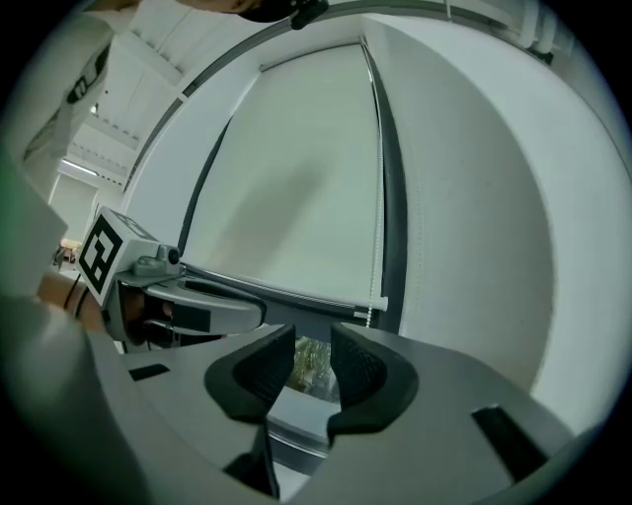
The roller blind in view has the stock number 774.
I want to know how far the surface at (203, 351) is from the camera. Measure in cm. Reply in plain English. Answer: Roughly 5.0 centimetres from the viewpoint.
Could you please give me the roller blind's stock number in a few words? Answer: Stock number 774
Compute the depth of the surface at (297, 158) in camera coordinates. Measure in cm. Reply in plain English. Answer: 39.2 centimetres or so.
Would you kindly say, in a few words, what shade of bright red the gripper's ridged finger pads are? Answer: They're black, not red.
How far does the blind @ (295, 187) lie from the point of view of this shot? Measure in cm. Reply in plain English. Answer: That's 36.9 centimetres.
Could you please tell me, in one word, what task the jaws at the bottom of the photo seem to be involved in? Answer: Gripping
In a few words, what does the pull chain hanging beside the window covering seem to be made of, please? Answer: Probably plastic beads
